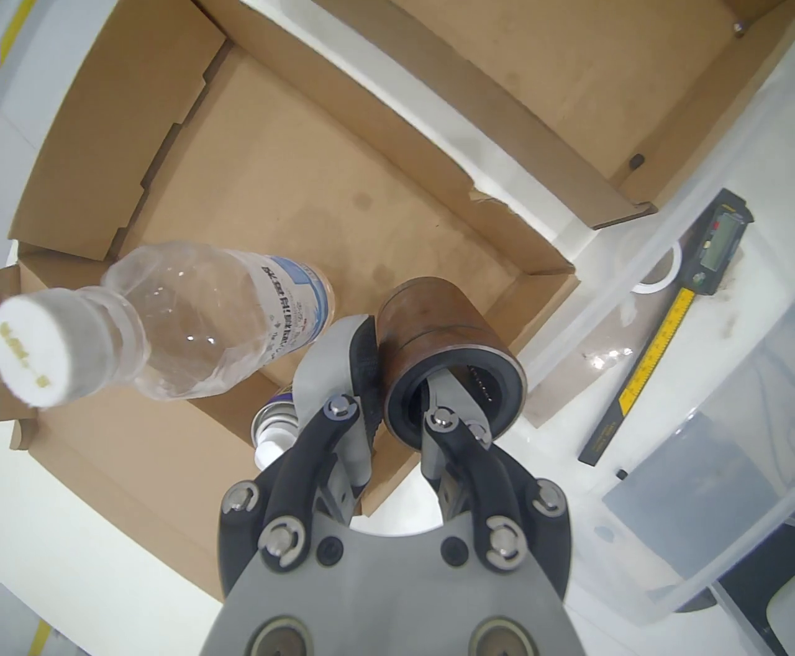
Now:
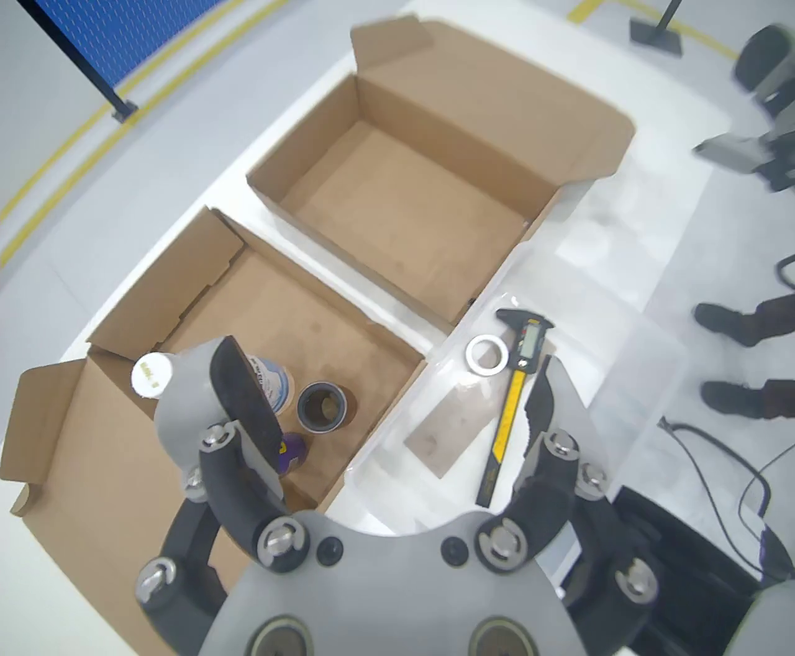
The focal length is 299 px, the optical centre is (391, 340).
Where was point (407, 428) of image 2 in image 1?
hidden
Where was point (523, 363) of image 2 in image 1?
[699, 276]
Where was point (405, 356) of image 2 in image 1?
[514, 255]
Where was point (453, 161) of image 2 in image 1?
out of view
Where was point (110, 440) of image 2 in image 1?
hidden
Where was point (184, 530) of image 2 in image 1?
on the gripper
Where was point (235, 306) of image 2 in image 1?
[225, 162]
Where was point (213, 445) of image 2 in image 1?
on the gripper
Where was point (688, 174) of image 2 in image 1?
out of view
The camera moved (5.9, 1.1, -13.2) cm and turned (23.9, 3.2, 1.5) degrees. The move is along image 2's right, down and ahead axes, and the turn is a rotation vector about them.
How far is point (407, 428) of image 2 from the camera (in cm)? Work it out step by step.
Match in image 1: hidden, so can't triangulate
Depth ≈ 35.1 cm
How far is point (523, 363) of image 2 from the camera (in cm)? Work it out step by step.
Match in image 1: (699, 276)
Lens distortion: too large to triangulate
Depth ≈ 35.2 cm
